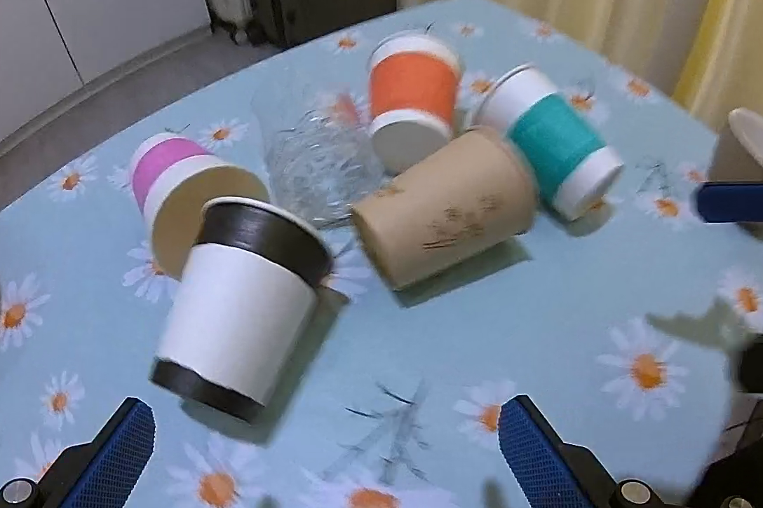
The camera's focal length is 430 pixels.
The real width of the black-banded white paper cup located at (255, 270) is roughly 0.062 m.
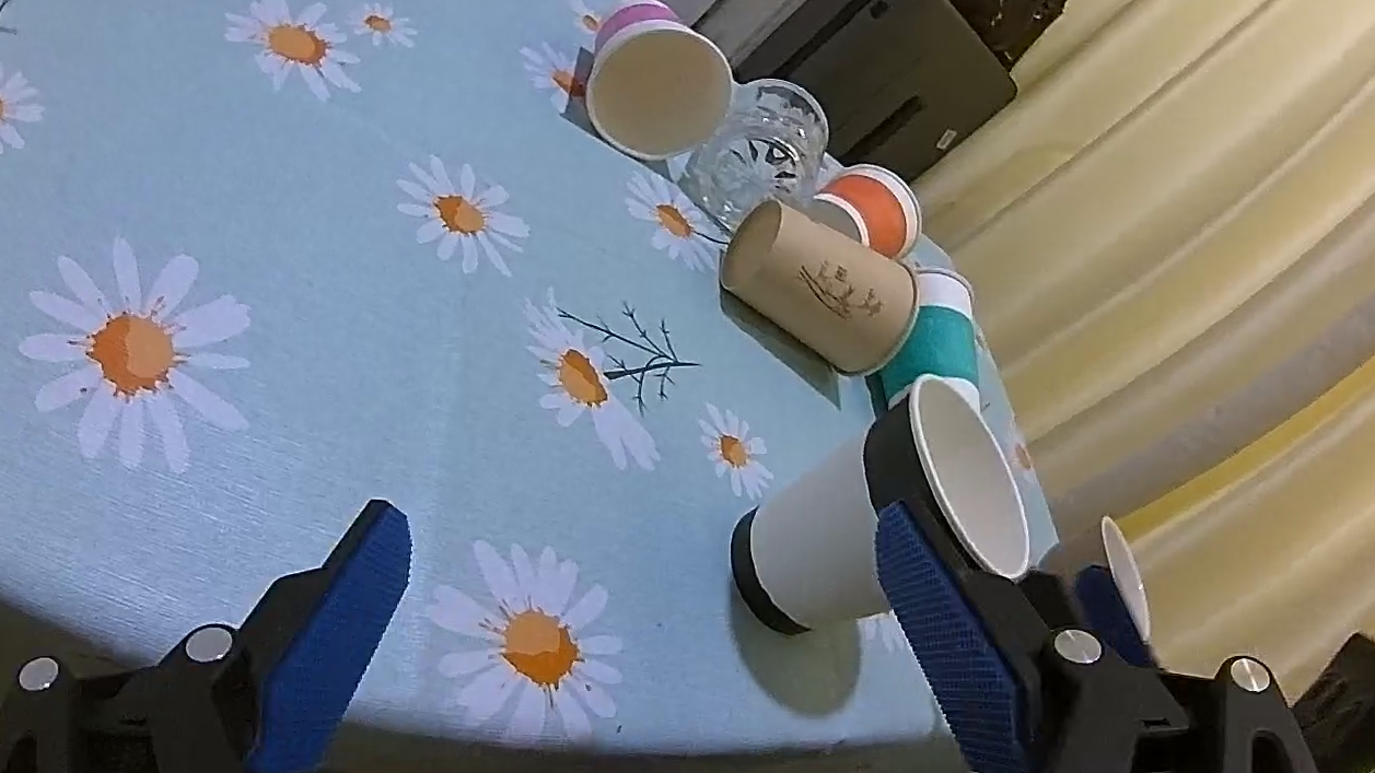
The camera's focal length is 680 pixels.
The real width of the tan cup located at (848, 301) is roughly 0.056 m.
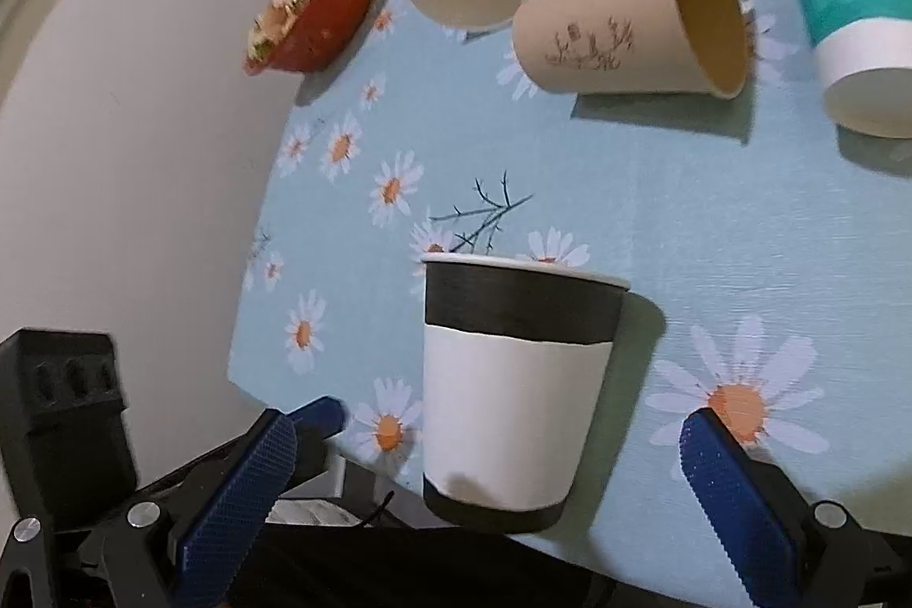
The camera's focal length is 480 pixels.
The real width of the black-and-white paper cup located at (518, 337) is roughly 0.061 m.
